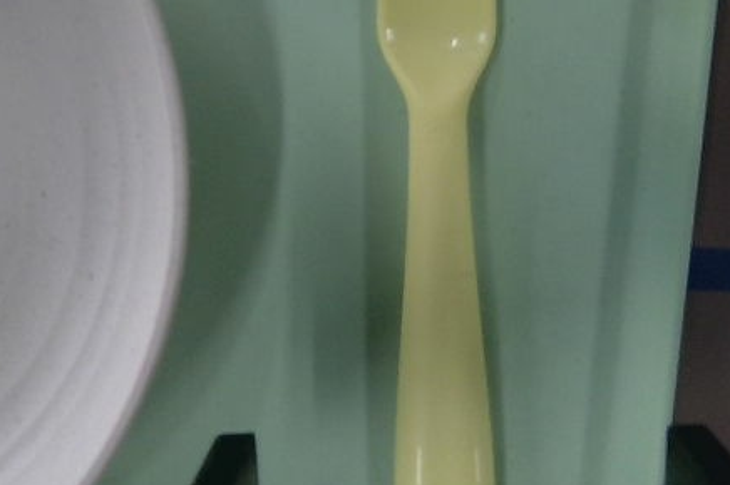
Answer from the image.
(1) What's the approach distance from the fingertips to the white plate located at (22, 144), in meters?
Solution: about 0.007 meters
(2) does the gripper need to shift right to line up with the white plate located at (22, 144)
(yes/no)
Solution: no
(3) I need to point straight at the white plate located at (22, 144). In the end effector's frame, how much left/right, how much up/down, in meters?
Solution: 0.091 meters left, 0.064 meters up
